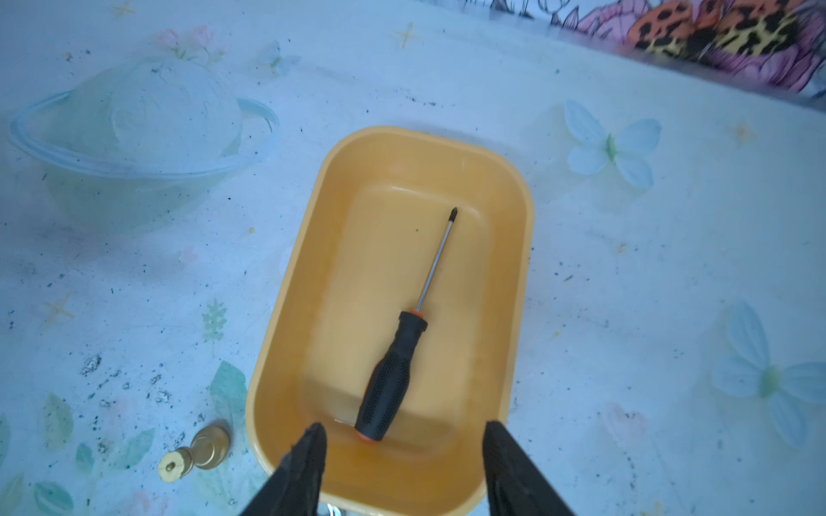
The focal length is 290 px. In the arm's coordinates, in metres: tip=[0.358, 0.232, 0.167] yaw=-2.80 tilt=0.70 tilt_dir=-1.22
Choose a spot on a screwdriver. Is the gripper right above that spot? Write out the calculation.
Screwdriver: at (388, 384)
Where the gripper would land: (406, 375)
Offset right in the picture: about -0.013 m
Offset up in the picture: about -0.005 m
Picture right, in the arm's axes = (cos(yaw), sin(yaw)) = (cos(-2.80), sin(-2.80)) = (-0.942, -0.335)
Picture up, in the arm's axes = (-sin(yaw), cos(yaw)) = (0.335, -0.942)
Move = offset right * picture right + offset up * picture up = -0.013 * (-0.942, -0.335) + (-0.005) * (0.335, -0.942) = (0.011, 0.009) m
Target = tip + move = (0.358, 0.232) + (0.011, 0.009) = (0.369, 0.241) m
Distance to move = sqrt(0.011^2 + 0.009^2) = 0.014 m
Lined up (within 0.02 m)? 0.014 < 0.02, so yes
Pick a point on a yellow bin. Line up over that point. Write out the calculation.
Yellow bin: at (394, 176)
Where the gripper would land: (406, 375)
Offset right in the picture: about -0.010 m
Offset up in the picture: about 0.166 m
Picture right, in the arm's axes = (cos(yaw), sin(yaw)) = (cos(-2.80), sin(-2.80)) = (-0.942, -0.335)
Picture up, in the arm's axes = (-sin(yaw), cos(yaw)) = (0.335, -0.942)
Move = offset right * picture right + offset up * picture up = -0.010 * (-0.942, -0.335) + 0.166 * (0.335, -0.942) = (0.065, -0.153) m
Target = tip + move = (0.358, 0.232) + (0.065, -0.153) = (0.423, 0.079) m
Distance to move = sqrt(0.065^2 + (-0.153)^2) = 0.166 m
Lined up before moving (within 0.02 m)? 0.166 >= 0.02, so no
